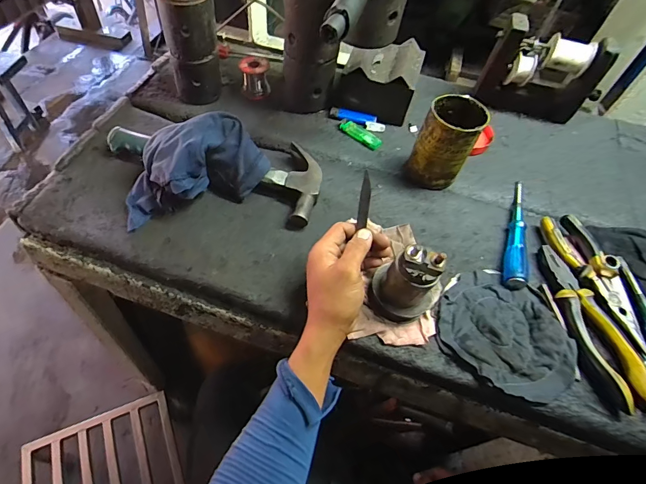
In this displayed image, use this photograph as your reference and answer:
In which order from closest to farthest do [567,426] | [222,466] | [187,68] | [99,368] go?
1. [222,466]
2. [567,426]
3. [187,68]
4. [99,368]

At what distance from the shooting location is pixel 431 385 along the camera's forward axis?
1.464 feet

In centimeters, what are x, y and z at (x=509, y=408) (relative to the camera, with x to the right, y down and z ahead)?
(20.3, 18.4, 43.2)

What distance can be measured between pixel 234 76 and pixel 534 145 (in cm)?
55.8

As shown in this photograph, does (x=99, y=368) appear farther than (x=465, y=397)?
Yes

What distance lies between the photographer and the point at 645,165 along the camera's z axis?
695 mm

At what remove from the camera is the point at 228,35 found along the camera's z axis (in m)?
0.761

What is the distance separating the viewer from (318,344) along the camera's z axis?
0.387 m

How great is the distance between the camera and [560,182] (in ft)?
2.029

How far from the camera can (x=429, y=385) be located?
1.468 ft

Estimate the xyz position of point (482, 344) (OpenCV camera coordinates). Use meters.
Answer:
(0.179, 0.117, 0.444)

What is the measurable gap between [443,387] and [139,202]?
467 millimetres

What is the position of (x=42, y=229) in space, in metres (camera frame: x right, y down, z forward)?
(-0.385, -0.018, 0.476)

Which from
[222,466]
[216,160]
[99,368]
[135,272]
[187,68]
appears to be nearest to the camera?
[222,466]

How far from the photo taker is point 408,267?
1.302 feet

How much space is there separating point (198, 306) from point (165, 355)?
0.688 metres

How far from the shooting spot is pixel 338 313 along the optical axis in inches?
15.37

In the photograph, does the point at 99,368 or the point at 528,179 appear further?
the point at 99,368

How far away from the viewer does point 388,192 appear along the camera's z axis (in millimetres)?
580

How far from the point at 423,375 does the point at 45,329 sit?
1.365 metres

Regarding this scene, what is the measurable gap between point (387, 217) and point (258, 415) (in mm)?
319

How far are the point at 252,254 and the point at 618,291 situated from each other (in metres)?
0.460
